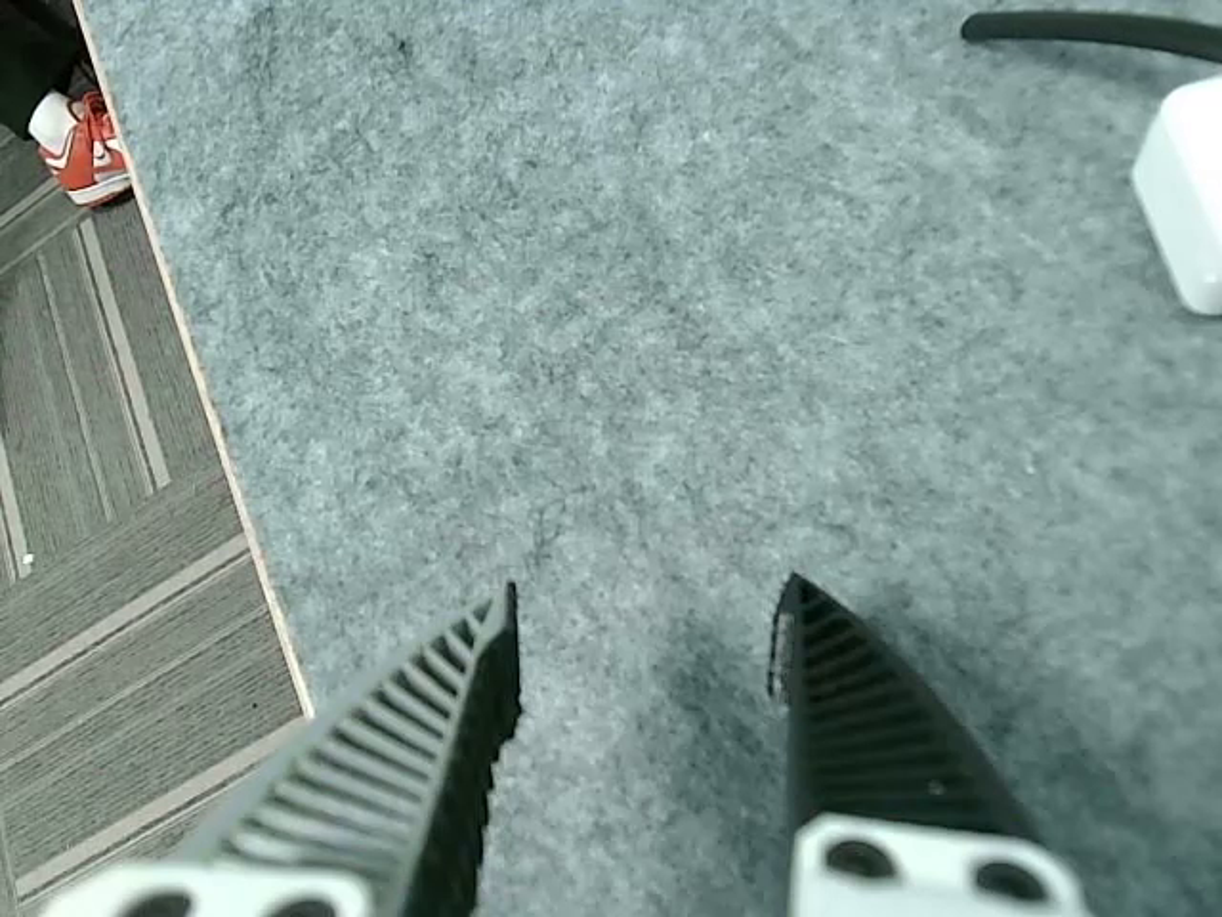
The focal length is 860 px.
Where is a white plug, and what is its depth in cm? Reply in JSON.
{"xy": [1177, 172], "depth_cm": 12.4}
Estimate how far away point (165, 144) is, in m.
0.221
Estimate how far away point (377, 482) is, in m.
0.176
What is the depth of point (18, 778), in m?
1.147
